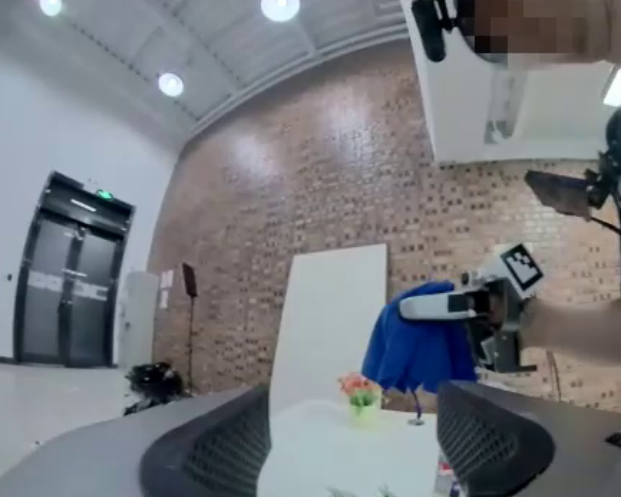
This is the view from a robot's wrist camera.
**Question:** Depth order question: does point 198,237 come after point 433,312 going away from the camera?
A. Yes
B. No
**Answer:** A.

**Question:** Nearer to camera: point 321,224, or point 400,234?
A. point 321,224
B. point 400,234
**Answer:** B.

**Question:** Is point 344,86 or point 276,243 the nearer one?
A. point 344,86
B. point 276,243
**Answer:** B.

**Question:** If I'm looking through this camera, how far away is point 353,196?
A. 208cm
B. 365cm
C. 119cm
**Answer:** A.

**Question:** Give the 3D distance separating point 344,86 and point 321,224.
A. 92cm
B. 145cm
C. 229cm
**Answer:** C.

